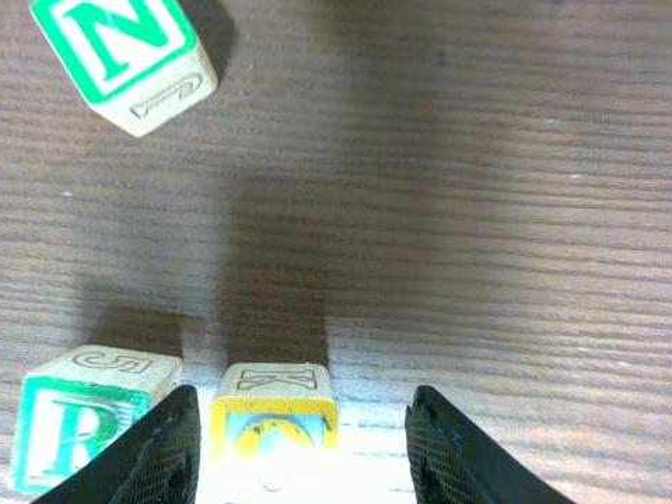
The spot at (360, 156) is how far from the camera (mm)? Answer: Somewhere near 135 millimetres.
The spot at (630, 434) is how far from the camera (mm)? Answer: 145 millimetres from the camera.
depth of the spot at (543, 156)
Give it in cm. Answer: I'd estimate 14.0 centimetres.
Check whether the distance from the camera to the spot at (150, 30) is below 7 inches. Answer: yes
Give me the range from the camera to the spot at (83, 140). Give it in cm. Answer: 12.7 centimetres.
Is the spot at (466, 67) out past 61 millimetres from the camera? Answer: yes
